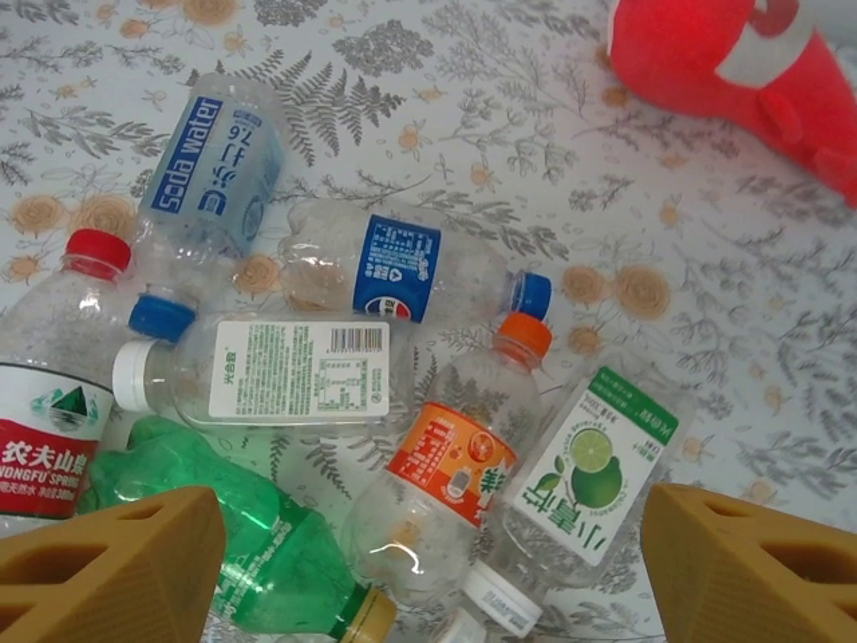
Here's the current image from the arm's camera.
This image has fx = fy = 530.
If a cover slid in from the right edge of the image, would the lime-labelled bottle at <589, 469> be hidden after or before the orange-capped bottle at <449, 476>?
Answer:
Before
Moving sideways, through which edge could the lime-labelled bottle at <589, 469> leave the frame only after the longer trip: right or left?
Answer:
Left
